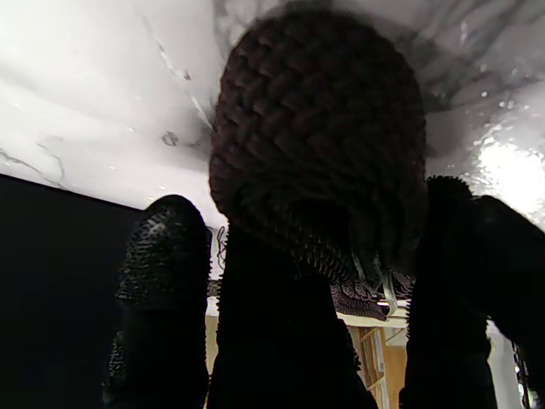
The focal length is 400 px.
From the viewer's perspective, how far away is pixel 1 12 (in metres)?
0.086

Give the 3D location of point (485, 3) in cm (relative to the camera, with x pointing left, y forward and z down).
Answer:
(-4.1, 7.1, -3.9)

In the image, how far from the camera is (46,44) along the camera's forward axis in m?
0.093

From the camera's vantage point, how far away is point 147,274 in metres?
0.105

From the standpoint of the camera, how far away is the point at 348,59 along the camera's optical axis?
7.3 centimetres

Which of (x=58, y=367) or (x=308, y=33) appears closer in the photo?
(x=308, y=33)

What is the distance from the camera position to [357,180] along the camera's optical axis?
0.247ft

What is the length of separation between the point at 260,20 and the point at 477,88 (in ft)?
0.185

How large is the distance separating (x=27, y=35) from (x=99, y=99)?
0.071ft

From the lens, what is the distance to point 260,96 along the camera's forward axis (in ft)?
0.253

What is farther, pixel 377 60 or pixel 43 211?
pixel 43 211

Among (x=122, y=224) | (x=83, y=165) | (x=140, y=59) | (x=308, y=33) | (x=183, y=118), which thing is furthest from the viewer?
(x=122, y=224)

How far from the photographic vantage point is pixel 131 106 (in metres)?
0.112

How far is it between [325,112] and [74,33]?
56mm

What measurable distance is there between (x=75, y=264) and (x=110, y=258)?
1.3cm

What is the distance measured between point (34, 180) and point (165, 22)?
0.336ft

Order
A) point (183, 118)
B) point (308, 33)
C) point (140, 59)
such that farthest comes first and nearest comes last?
1. point (183, 118)
2. point (140, 59)
3. point (308, 33)

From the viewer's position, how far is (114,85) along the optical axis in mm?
105

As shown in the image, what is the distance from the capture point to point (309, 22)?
0.239ft

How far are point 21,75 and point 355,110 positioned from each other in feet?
0.264

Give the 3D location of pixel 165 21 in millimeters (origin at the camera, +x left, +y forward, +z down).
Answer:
(21, 84, -37)

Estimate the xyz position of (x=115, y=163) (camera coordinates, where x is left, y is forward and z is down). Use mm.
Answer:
(51, 144, -14)

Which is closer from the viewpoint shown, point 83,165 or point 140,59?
point 140,59
